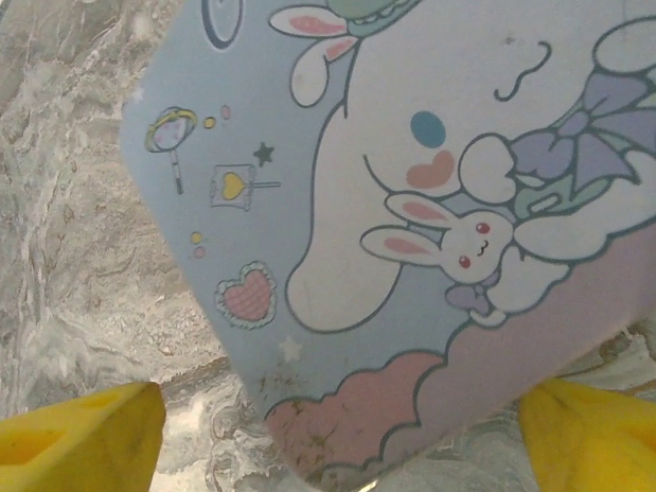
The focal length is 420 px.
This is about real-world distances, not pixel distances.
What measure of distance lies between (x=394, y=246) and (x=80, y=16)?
331 millimetres

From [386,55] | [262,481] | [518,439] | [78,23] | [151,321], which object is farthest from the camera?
[78,23]

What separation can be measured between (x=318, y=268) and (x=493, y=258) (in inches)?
1.48

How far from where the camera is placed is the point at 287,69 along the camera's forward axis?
0.10 metres

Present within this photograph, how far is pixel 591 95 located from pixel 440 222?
0.03 m

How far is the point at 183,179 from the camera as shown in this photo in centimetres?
11.8

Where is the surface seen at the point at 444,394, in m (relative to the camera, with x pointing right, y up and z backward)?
(0.022, -0.028, -0.078)

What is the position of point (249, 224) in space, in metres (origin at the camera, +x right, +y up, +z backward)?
(-0.020, 0.006, -0.106)

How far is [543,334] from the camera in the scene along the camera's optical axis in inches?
2.77

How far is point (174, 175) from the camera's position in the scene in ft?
0.39

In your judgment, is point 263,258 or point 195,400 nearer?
point 263,258

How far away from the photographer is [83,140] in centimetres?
29.0

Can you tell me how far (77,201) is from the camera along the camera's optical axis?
29.1 cm

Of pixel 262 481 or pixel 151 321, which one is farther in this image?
pixel 151 321

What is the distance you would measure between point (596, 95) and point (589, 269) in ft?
0.09

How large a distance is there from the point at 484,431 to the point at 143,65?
10.47 inches

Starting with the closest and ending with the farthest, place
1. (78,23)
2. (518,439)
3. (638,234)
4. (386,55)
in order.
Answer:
(638,234)
(386,55)
(518,439)
(78,23)

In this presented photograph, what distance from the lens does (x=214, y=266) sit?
0.11 meters

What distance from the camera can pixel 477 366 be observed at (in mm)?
76

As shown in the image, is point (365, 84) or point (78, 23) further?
point (78, 23)

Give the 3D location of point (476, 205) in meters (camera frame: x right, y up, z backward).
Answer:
(0.028, 0.008, -0.077)

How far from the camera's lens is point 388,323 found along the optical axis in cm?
8.5

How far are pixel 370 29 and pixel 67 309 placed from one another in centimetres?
29.8
